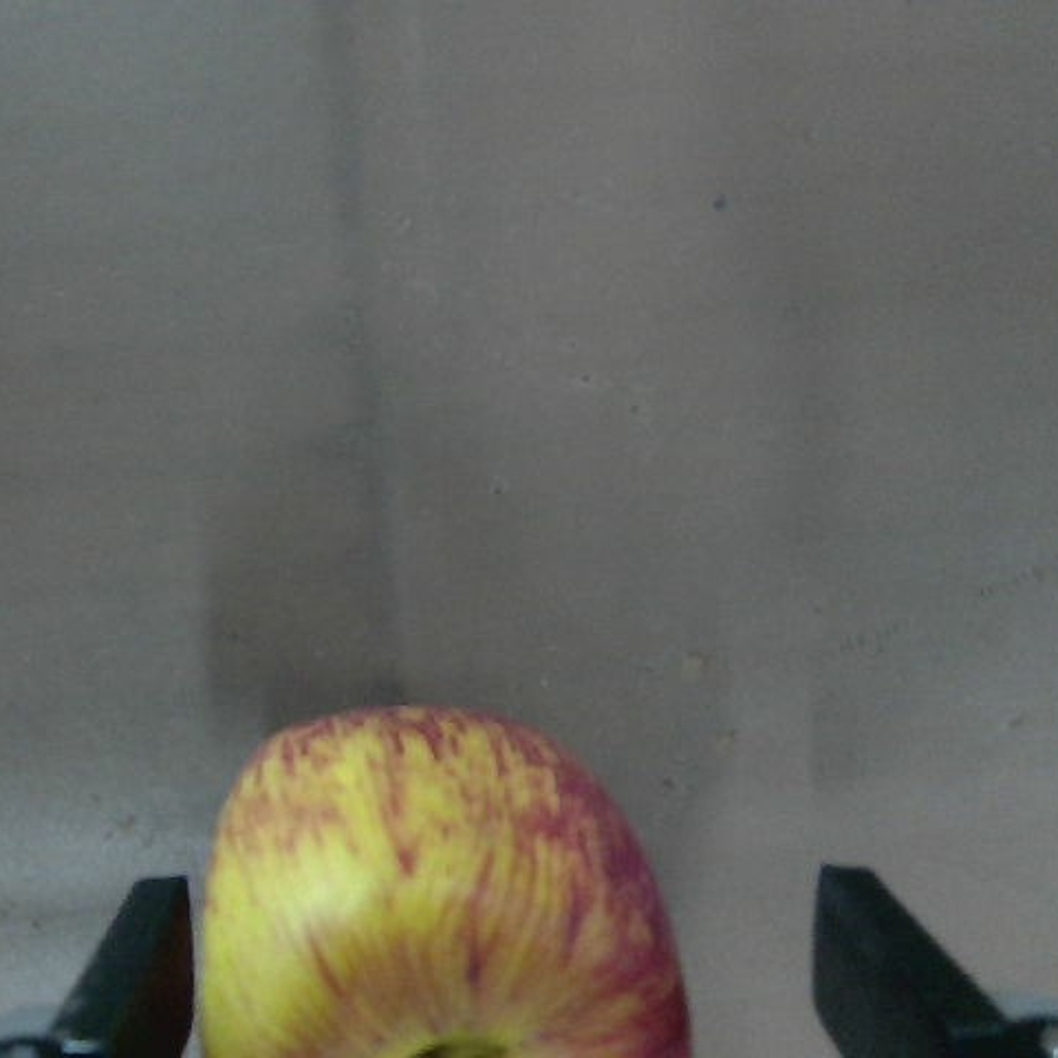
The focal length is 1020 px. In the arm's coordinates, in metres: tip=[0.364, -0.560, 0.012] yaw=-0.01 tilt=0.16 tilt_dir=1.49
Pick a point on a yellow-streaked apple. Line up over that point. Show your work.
Yellow-streaked apple: at (428, 887)
Where the gripper would land: (497, 900)
Error right in the image ≈ -0.011 m
Error up in the image ≈ 0.019 m
Image right, in the arm's axes = (cos(yaw), sin(yaw)) = (cos(-0.01), sin(-0.01)) = (1.000, -0.010)
Image up, in the arm's axes = (-sin(yaw), cos(yaw)) = (0.010, 1.000)
Move = error right × image right + error up × image up = -0.011 × (1.000, -0.010) + 0.019 × (0.010, 1.000) = (-0.011, 0.019) m
Goal = tip + move = (0.364, -0.560) + (-0.011, 0.019) = (0.353, -0.541) m
Distance to move = √((-0.011)² + 0.019²) = 0.022 m
Lined up before moving (within 0.02 m)? 0.022 ≥ 0.02, so no
